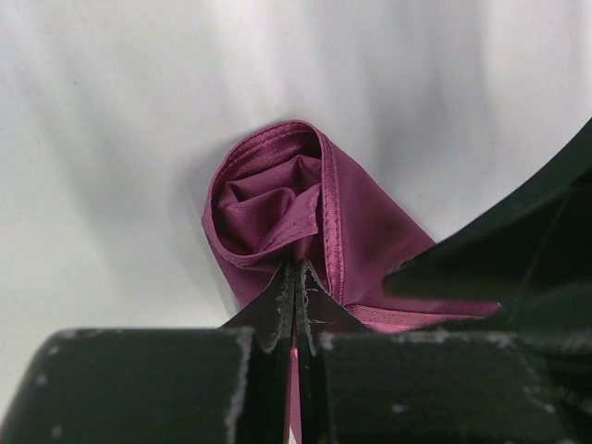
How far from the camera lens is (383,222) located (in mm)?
170

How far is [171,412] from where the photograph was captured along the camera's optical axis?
30 mm

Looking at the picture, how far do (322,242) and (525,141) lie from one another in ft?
0.504

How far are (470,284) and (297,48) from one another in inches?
4.76

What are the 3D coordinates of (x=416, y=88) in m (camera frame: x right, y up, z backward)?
(0.059, 0.066, -0.181)

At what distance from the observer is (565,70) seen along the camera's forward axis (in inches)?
8.29

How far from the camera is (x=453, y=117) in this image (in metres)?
0.191

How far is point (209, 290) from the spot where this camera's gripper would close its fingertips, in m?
0.044

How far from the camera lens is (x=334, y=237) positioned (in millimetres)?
138

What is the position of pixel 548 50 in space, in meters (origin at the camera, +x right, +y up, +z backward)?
(0.142, 0.096, -0.204)

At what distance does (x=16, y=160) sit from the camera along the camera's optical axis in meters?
0.131

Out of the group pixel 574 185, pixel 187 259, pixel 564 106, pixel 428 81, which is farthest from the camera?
pixel 564 106

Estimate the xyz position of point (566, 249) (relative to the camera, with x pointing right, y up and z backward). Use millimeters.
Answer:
(90, -10, -119)

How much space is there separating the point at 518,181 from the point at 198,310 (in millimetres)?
196

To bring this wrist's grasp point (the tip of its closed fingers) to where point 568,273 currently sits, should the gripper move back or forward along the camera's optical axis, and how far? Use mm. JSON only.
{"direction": "back", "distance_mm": 24}

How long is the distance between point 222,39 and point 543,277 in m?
0.153

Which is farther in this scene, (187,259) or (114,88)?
(187,259)

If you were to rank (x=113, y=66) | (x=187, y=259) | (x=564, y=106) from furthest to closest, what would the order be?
(x=564, y=106) → (x=187, y=259) → (x=113, y=66)

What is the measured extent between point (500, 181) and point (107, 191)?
0.677 feet

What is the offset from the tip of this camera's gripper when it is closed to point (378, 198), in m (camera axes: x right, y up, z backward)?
(0.039, 0.028, -0.018)

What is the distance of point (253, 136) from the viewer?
0.497ft

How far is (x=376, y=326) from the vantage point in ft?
0.551

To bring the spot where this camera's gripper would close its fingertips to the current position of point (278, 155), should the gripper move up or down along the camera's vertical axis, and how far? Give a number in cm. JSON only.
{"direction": "up", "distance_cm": 4.5}

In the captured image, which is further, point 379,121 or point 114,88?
point 379,121

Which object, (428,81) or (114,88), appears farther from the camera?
(428,81)

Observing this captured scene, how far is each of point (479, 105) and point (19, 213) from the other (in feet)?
0.722

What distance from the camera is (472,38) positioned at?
0.186 meters
